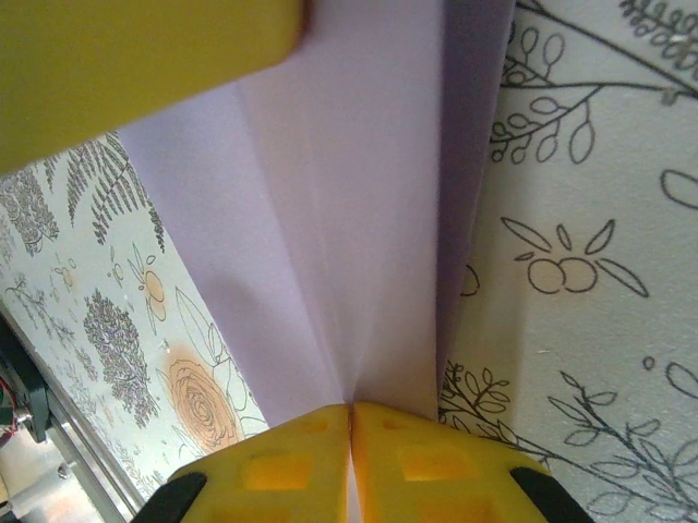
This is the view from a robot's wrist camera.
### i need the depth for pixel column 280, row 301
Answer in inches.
3.6 in

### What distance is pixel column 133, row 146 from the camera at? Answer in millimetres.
106 mm

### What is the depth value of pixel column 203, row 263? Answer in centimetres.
10.6 cm

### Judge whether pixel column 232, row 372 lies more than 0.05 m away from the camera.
yes

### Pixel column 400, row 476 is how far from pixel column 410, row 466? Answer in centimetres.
0.8 cm

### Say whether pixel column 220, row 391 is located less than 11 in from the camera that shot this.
yes

